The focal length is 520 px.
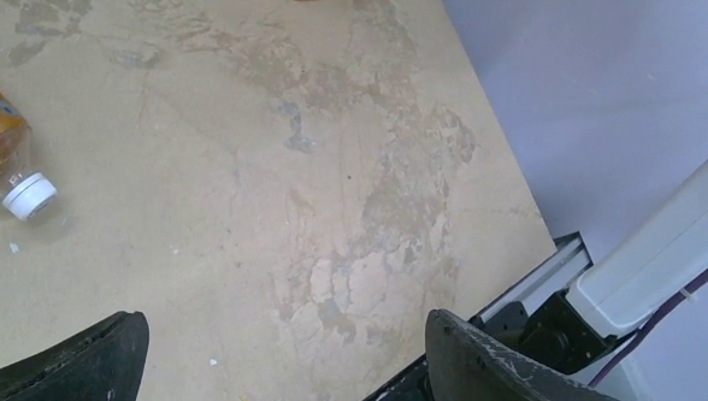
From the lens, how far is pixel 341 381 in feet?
1.505

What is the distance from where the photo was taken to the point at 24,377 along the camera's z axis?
0.280 feet

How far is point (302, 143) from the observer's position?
520 mm

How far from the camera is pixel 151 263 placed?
0.387 meters

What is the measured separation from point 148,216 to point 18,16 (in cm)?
18.1

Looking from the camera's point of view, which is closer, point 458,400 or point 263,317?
point 458,400

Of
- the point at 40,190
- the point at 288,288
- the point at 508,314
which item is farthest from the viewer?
the point at 508,314

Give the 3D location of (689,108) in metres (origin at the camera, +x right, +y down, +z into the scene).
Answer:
(0.393, -0.106, 0.649)

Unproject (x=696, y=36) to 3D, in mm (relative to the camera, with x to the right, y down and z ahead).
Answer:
(383, -183, 626)

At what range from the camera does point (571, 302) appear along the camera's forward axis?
0.466 meters

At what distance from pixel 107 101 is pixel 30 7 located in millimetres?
91

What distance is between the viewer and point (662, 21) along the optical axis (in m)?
0.643

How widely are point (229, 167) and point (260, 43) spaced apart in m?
0.148

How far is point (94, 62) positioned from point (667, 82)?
2.077 ft

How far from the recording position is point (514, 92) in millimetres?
784

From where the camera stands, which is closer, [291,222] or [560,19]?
[291,222]

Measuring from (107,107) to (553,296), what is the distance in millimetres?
422

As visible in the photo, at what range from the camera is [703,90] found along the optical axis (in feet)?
2.083

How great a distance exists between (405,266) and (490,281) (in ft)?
0.456

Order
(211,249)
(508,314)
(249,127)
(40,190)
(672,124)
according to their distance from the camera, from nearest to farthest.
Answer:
1. (40,190)
2. (211,249)
3. (249,127)
4. (508,314)
5. (672,124)

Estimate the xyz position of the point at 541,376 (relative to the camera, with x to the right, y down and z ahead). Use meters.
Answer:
(0.034, 0.032, 0.096)

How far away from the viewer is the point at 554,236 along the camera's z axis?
805mm

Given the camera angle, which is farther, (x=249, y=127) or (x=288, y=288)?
(x=249, y=127)
